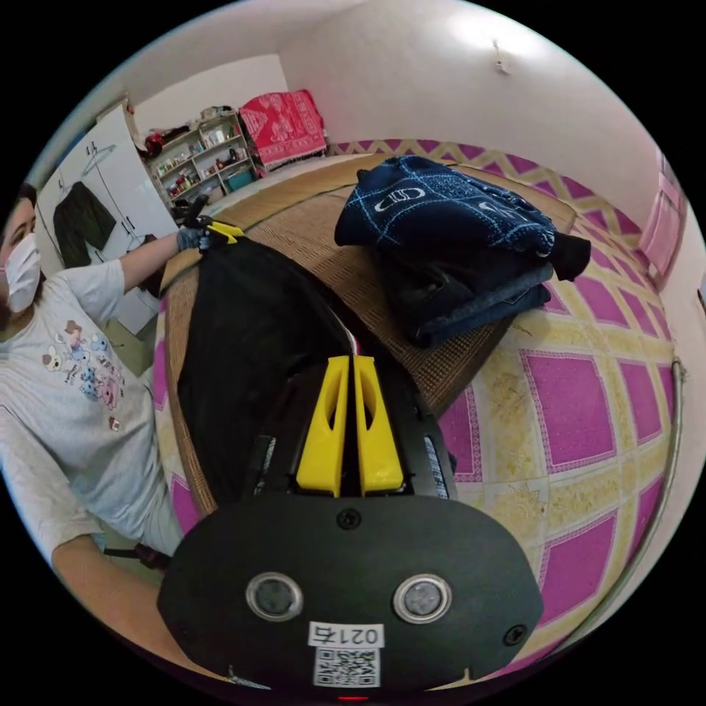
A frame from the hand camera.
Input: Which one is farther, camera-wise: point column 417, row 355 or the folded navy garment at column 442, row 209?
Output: Point column 417, row 355
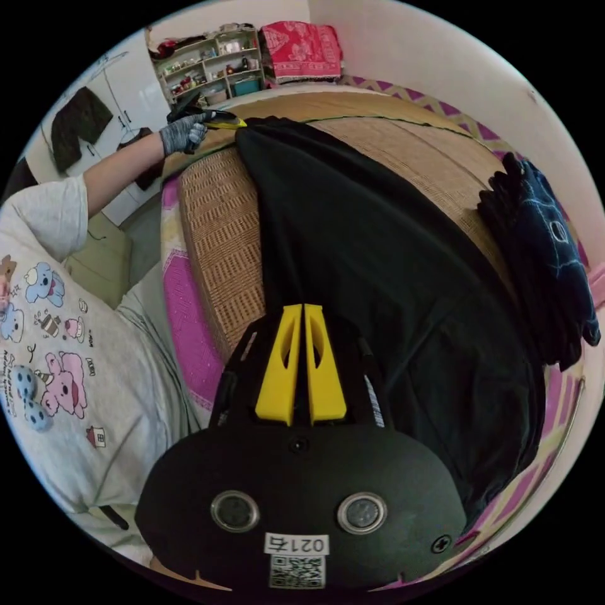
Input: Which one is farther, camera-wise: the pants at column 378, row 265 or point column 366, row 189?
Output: Point column 366, row 189
